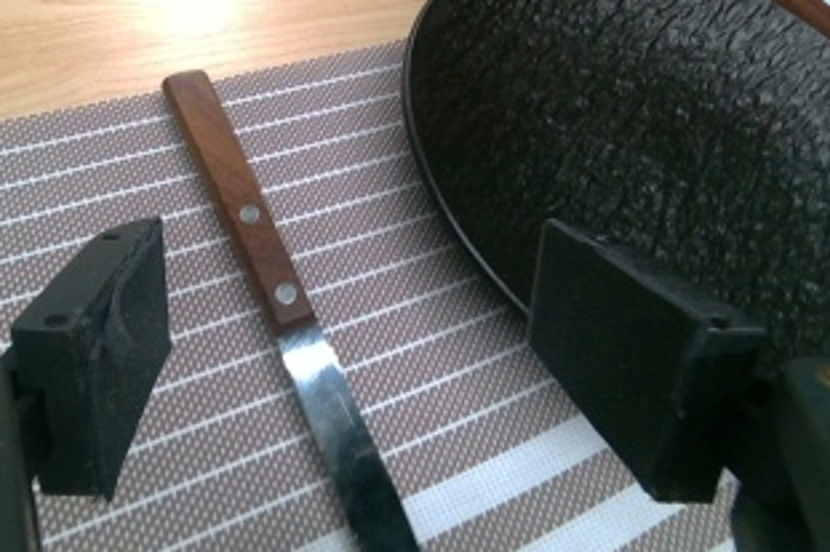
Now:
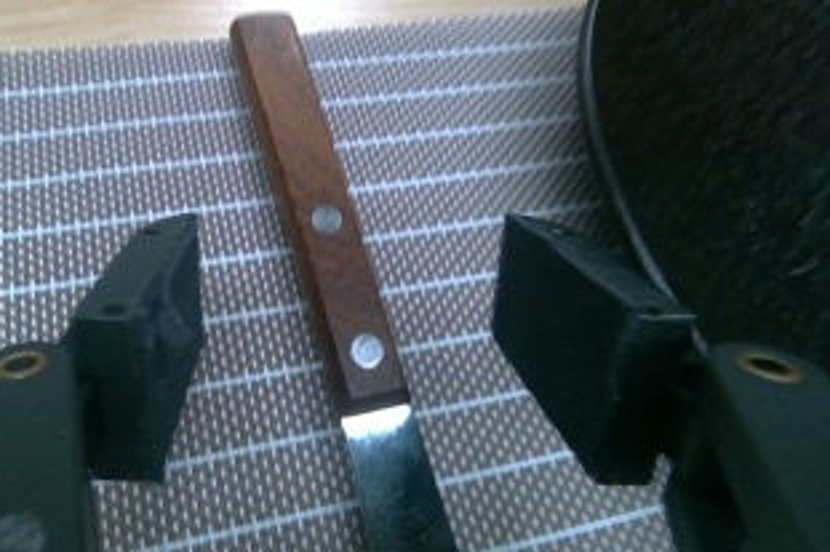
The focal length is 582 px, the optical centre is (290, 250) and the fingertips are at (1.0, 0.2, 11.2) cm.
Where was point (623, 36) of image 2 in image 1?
[432, 64]
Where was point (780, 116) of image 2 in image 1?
[542, 104]
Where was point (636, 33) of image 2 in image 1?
[441, 60]
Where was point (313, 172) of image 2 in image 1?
[236, 182]
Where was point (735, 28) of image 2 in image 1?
[510, 46]
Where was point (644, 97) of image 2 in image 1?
[449, 105]
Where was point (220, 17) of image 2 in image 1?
[147, 66]
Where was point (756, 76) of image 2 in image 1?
[526, 79]
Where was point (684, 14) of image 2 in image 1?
[475, 41]
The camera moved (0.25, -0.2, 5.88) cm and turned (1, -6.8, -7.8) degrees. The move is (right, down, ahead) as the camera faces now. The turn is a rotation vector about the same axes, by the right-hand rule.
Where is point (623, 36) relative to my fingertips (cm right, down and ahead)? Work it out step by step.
Same point in image 1: (432, 64)
Lens distortion: small
With the camera's turn undone = (432, 64) rotated by (-1, 6.8, 7.8) degrees = (531, 94)
Parallax in x = 531 - 623 = -92 px
Pixels from centre = 531 - 290 = 241 px
Depth = (focal length × move right - pixels from centre × move ahead) / parallax = (582 × 0.25 - 241 × 5.88) / (-92) = (145.5 - 1417.08) / (-92) = -1271.58 / (-92) = 13.8 cm
Right of the camera ≈ 8.0 cm
Down from the camera ≈ -5.2 cm
Offset = (right, down, depth) - fingertips = (8.0, -5.2, 13.8) - (1.0, 0.2, 11.2) = (7.0, -5.4, 2.6) cm
Between the fingers? no
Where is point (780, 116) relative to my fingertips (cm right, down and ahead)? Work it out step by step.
Same point in image 1: (542, 104)
Lens distortion: small
With the camera's turn undone = (542, 104) rotated by (-1, 6.8, 7.8) degrees = (646, 148)
Parallax in x = 646 - 780 = -134 px
Pixels from centre = 646 - 290 = 356 px
Depth = (focal length × move right - pixels from centre × move ahead) / parallax = (582 × 0.25 - 356 × 5.88) / (-134) = (145.5 - 2093.28) / (-134) = -1947.78 / (-134) = 14.5 cm
Right of the camera ≈ 12.4 cm
Down from the camera ≈ -3.4 cm
Offset = (right, down, depth) - fingertips = (12.4, -3.4, 14.5) - (1.0, 0.2, 11.2) = (11.4, -3.6, 3.3) cm
Between the fingers? no
